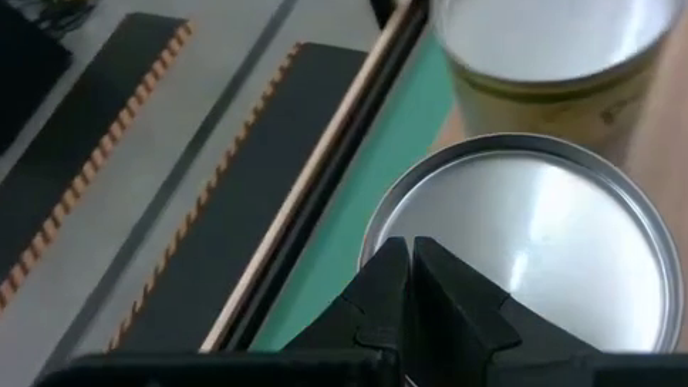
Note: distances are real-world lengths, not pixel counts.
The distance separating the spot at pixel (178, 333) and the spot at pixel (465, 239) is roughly 1434 mm.
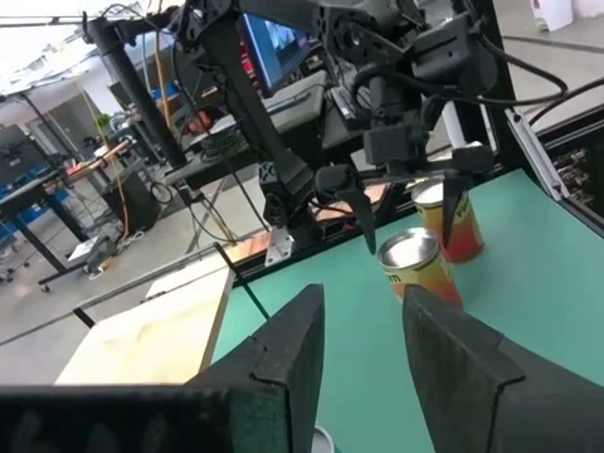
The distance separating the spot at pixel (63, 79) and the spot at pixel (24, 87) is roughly 416 mm.
